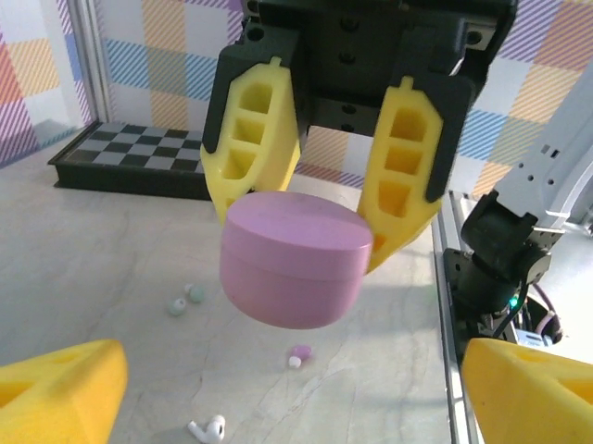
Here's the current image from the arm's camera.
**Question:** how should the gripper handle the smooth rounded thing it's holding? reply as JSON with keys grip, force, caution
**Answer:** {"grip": "pinch opposite sides with both fingers", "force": "light to moderate", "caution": "the smooth curved surface may slip, so move slowly and lower it before releasing"}

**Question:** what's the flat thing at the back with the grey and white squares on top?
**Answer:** a black-edged box with a checkerboard top

**Question:** what depth is the purple earbud at pixel (297, 355) at
I need it in m. Roughly is fine.
**Answer:** 0.37 metres

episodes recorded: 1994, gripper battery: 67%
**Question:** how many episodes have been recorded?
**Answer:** 1994 episodes

**Question:** At what distance from the camera does the white earbud at pixel (208, 428) appear in m? Roughly is fine.
**Answer:** 0.30 metres

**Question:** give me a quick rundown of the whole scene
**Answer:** A black gripper with yellow fingers is holding a rounded pinkish-purple case above a pale, marble-look table. Small earbud-like pieces in white, purple and pale green are scattered on the table, and a black-edged box with a checkered top sits at the back. Behind it is a wall with colorful striped and checked patches, and part of a white and black robot arm is visible on the right.

